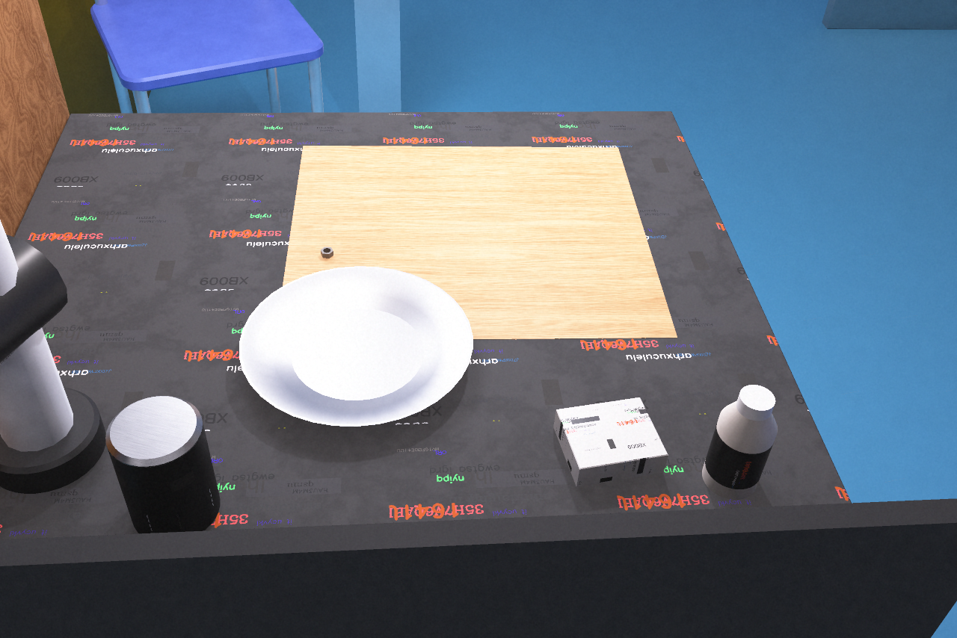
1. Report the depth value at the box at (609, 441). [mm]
I'd estimate 866mm.
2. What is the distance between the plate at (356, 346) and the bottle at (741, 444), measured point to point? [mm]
About 397mm apart.
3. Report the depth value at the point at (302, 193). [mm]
Roughly 1180mm from the viewpoint.
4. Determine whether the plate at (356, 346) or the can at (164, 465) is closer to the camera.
Pretty sure it's the can.
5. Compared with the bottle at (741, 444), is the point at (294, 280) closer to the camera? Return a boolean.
false
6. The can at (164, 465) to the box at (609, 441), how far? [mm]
Estimated: 387mm.
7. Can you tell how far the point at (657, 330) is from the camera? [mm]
Estimated at 1020mm.
